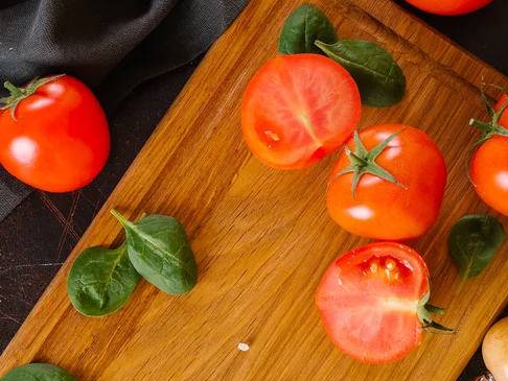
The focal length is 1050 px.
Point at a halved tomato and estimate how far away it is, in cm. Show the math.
Position in the image: (376, 302)
Edge pixels: (359, 359), (395, 243)
Apparent span = √((395 − 359)² + (359 − 243)²) = 121 px
Physical span ≈ 6.6 cm
Distance = focal length × physical span ÷ apparent span = 1050 × 6.6 ÷ 121 = 57.3 cm
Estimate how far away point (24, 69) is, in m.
0.615
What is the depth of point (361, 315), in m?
0.574
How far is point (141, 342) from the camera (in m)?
0.623
